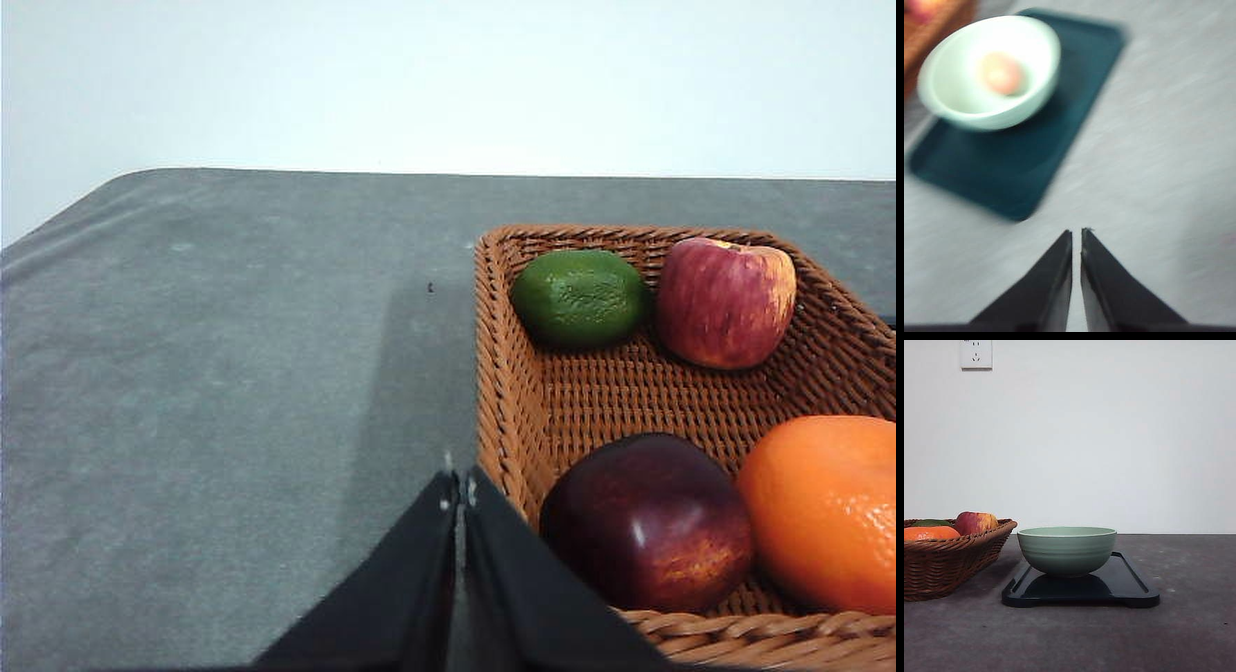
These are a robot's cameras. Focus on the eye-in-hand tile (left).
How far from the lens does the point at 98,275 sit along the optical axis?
484 millimetres

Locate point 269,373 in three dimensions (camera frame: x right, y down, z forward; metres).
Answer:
(-0.116, 0.023, 0.377)

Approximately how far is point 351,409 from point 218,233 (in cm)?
29.6

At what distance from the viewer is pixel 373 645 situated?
0.07 meters

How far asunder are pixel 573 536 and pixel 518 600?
0.13 m

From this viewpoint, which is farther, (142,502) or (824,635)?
(142,502)

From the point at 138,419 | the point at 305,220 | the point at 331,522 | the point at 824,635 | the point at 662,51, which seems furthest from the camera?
the point at 662,51

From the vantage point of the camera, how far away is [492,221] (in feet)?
1.97

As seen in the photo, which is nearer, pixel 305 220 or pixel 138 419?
pixel 138 419

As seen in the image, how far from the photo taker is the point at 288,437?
0.33 metres

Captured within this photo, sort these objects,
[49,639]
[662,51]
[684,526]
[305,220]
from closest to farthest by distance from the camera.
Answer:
[684,526] → [49,639] → [305,220] → [662,51]

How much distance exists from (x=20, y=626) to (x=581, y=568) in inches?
8.11

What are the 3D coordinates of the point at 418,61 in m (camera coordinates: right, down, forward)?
(-0.050, -0.287, 0.668)

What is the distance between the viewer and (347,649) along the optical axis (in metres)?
0.07

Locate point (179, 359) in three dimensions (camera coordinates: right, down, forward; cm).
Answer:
(-17.4, 1.5, 38.8)

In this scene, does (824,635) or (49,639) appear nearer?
(824,635)

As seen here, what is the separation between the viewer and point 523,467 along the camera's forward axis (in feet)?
0.80

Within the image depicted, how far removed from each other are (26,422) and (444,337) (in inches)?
9.22

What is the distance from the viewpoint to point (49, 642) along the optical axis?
0.23 meters

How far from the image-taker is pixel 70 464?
308 millimetres

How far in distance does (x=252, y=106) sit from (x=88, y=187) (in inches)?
8.74

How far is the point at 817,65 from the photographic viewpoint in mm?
669

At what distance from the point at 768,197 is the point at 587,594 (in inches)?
27.23
